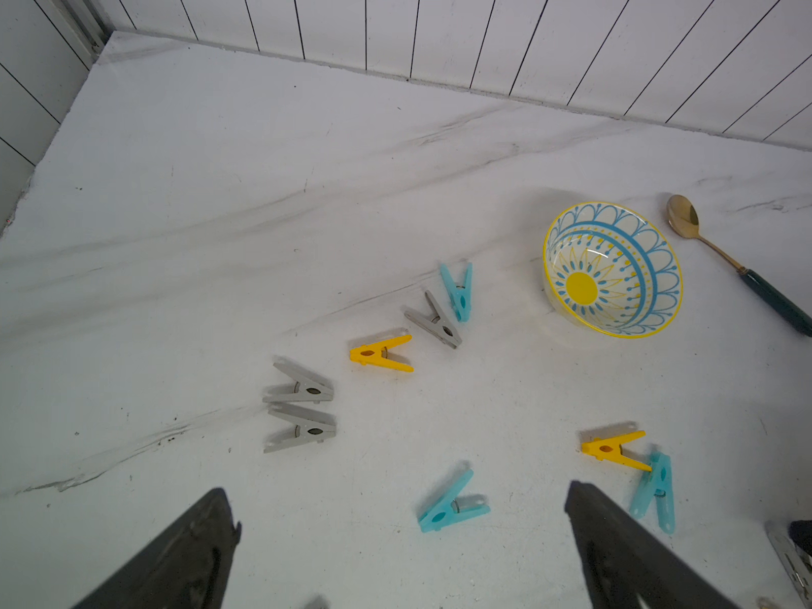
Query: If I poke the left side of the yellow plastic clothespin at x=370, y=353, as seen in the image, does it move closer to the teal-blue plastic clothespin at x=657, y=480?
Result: yes
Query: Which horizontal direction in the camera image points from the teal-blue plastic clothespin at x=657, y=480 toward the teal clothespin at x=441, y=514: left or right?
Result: left
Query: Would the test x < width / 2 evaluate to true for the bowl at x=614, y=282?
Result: no
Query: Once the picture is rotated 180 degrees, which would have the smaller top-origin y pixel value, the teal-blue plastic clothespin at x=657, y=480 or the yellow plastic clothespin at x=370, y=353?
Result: the teal-blue plastic clothespin
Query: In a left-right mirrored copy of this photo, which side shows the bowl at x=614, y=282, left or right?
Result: left
